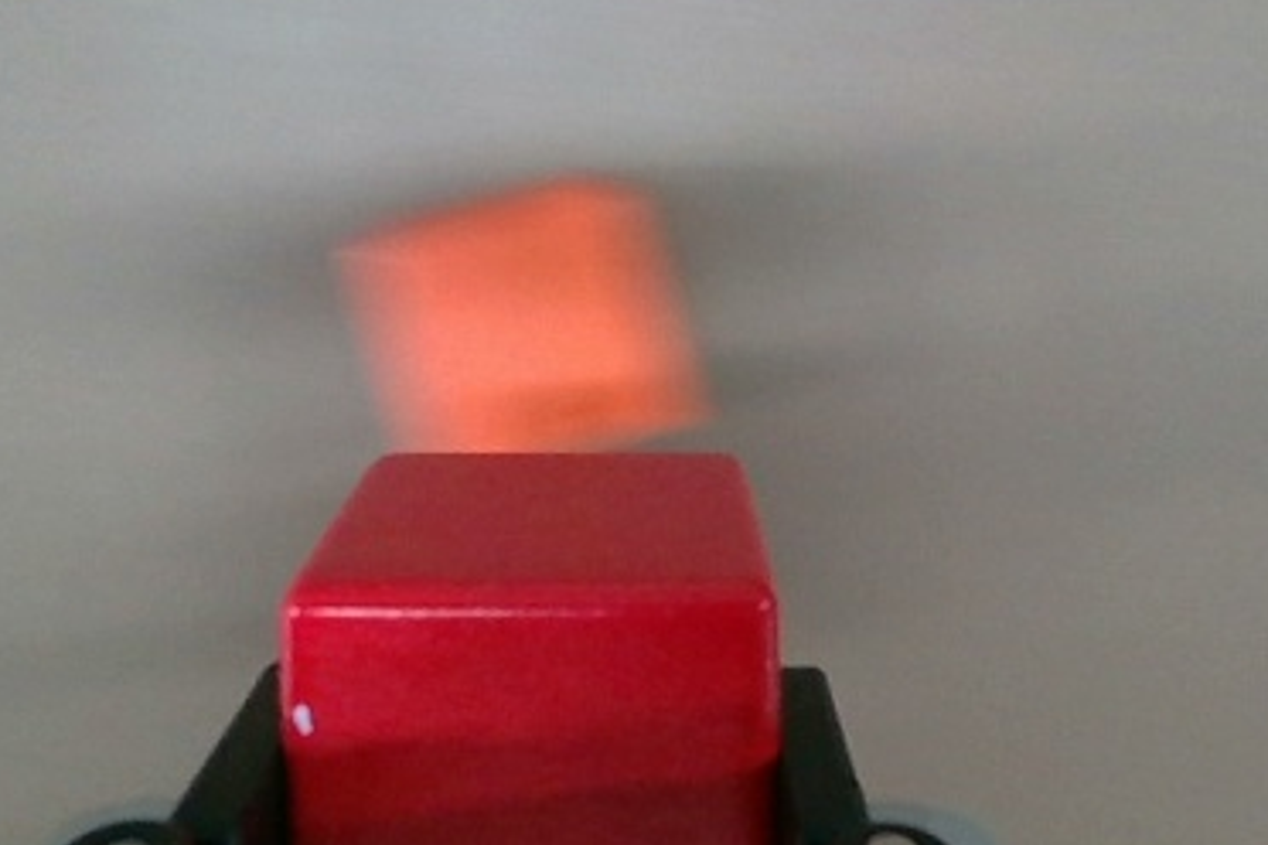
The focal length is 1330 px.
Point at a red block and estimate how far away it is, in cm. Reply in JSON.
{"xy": [526, 638], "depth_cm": 13.6}
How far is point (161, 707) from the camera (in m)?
0.313
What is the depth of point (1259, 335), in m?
0.326
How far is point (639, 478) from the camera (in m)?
0.174
